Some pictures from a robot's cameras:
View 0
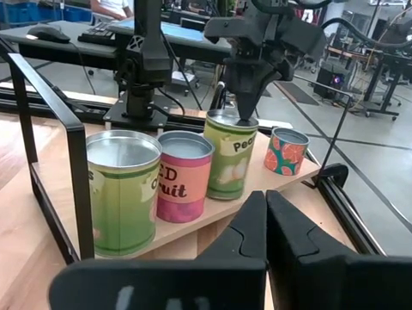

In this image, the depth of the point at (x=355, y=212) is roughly forty-four centimetres.
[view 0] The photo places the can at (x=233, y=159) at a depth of thirty-four centimetres.
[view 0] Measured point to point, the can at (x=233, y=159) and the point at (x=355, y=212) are twenty-five centimetres apart.
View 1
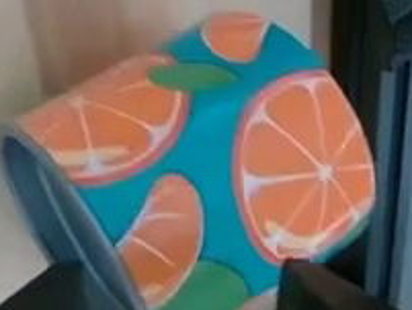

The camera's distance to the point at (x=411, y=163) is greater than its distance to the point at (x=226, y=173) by ten centimetres.
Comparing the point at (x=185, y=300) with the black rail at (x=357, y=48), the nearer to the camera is the point at (x=185, y=300).
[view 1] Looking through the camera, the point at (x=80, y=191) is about eleven centimetres away.
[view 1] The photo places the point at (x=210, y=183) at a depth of twelve centimetres.
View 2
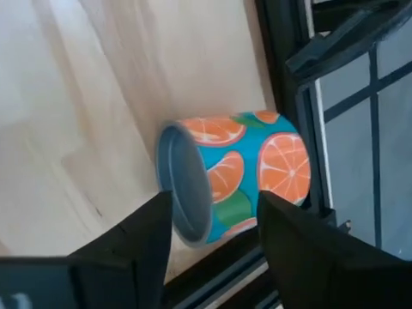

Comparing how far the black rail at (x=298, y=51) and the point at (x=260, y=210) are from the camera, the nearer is the point at (x=260, y=210).
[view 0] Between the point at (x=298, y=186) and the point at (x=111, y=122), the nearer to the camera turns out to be the point at (x=298, y=186).
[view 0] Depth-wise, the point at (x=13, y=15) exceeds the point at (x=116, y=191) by three hundred thirty-three centimetres.
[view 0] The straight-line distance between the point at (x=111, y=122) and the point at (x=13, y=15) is three hundred ninety-seven centimetres.
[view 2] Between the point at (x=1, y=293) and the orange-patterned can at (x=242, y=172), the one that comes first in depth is the point at (x=1, y=293).
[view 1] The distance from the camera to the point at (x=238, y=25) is thirteen centimetres.
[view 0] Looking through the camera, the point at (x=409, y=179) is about two hundred forty-seven centimetres away.
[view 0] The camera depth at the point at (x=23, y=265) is thirty centimetres.
